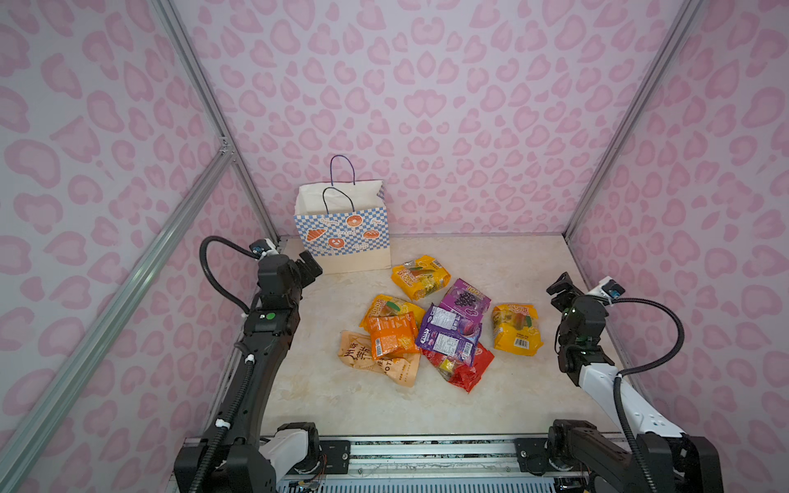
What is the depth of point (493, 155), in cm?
101.1
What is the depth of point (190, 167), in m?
0.799
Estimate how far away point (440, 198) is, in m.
1.137
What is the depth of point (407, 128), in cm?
94.1
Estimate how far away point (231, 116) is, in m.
0.894
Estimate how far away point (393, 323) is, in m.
0.881
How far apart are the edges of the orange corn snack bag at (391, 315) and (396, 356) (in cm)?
11.3
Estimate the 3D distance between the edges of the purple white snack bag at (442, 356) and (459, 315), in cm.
12.9
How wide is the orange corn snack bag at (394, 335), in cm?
14.3
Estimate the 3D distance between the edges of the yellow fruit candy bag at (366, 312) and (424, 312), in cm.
18.3
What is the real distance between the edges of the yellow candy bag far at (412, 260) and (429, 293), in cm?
14.4
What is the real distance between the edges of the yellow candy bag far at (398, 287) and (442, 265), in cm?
17.1
